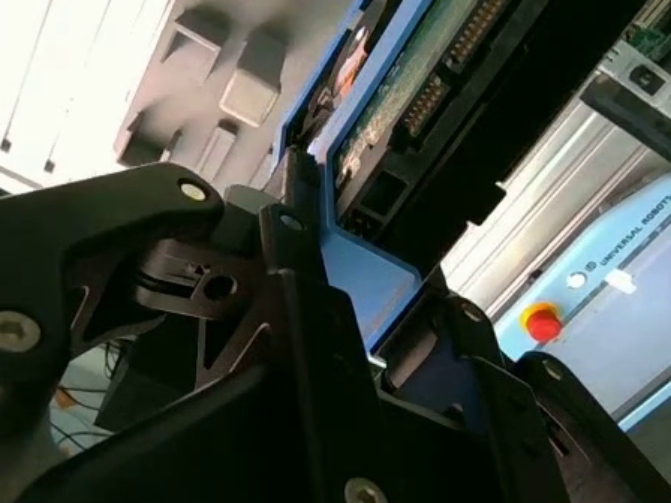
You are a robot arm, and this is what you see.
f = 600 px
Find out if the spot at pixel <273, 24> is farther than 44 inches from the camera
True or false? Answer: false
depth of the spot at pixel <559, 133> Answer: The depth is 20.0 inches.
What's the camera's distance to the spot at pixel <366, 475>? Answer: The spot at pixel <366, 475> sits about 2.8 inches away.
